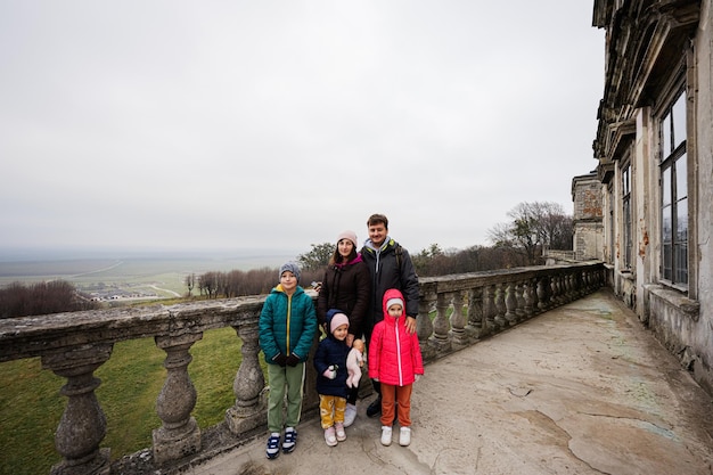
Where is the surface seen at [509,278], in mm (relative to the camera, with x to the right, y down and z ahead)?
(2667, 714, 5121)

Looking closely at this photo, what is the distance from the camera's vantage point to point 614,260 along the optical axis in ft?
31.8

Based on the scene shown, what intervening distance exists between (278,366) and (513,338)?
389 cm

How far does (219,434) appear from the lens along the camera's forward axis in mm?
2186

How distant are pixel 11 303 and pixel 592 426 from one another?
83.6 ft

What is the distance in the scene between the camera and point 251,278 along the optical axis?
3431 centimetres

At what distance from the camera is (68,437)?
1638 millimetres

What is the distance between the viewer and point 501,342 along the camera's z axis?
4.41m

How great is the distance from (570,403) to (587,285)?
9179 mm

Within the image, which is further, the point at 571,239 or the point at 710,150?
the point at 571,239

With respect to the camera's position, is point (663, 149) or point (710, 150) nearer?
point (710, 150)

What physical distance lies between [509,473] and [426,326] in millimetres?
1746

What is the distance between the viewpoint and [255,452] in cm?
205

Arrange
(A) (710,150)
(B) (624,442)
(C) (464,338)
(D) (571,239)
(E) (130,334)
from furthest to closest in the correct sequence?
1. (D) (571,239)
2. (C) (464,338)
3. (A) (710,150)
4. (B) (624,442)
5. (E) (130,334)

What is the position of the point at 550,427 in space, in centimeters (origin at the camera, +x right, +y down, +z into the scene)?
(153, 150, 232)

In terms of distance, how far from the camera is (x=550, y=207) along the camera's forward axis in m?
48.6

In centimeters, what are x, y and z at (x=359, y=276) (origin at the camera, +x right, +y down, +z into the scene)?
(2, 33, 248)

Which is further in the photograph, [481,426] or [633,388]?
[633,388]

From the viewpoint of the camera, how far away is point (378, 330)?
2418 mm

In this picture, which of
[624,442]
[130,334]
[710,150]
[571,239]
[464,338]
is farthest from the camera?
[571,239]

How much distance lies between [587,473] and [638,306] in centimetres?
609

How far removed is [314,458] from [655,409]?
3.00 m

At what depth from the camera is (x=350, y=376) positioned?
229 cm
